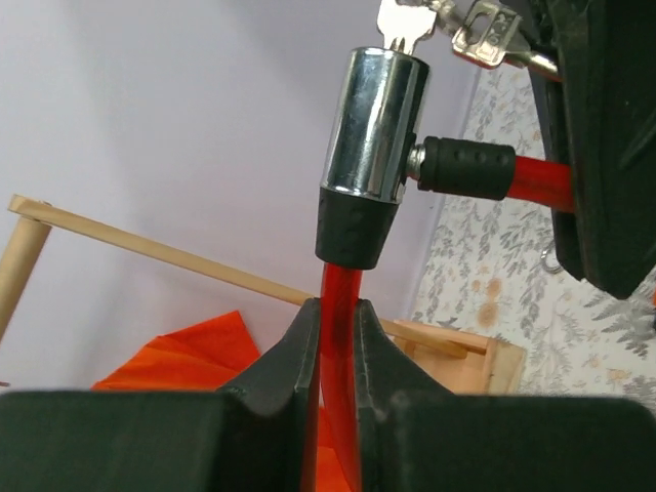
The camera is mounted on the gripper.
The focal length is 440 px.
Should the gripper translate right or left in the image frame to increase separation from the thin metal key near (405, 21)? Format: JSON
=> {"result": "left"}
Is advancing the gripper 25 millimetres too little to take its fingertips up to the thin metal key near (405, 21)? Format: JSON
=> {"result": true}
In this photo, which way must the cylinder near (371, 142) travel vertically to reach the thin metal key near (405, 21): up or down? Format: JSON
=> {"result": "up"}
